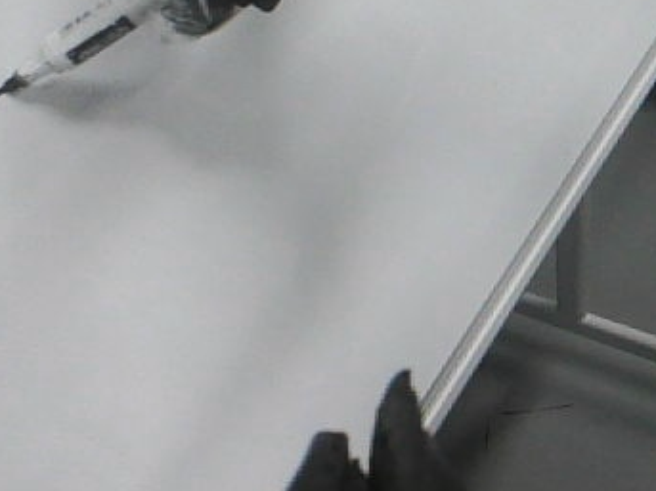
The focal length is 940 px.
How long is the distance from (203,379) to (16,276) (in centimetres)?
8.8

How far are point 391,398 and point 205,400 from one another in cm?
28.8

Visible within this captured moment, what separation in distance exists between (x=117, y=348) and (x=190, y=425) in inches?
1.81

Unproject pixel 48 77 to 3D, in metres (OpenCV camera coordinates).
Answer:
(-0.110, -0.066, 0.381)

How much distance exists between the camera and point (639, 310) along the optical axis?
4.728 feet

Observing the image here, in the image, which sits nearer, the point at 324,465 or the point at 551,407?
the point at 324,465

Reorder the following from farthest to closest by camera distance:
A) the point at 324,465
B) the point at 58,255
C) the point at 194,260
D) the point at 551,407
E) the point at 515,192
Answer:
the point at 551,407 → the point at 515,192 → the point at 194,260 → the point at 58,255 → the point at 324,465

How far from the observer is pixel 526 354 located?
143.2 centimetres

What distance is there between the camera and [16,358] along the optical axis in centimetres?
36.2

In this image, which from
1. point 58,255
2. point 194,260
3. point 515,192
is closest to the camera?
point 58,255

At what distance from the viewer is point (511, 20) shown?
528mm

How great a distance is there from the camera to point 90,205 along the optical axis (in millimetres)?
385

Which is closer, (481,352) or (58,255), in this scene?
(58,255)

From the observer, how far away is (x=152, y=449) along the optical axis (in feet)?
1.273

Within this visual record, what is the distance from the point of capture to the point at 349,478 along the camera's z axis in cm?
11.5

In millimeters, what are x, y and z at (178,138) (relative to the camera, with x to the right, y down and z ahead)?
(-64, -46, 409)

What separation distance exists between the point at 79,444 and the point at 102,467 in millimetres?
14

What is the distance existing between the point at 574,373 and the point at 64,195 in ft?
3.736

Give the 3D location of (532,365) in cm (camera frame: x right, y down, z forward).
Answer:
(31.4, 18.5, 141.7)

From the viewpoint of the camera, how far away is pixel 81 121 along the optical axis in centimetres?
38.7

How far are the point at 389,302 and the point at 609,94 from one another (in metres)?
0.220

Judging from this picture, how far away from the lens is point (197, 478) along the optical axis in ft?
1.307

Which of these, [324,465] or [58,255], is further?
[58,255]
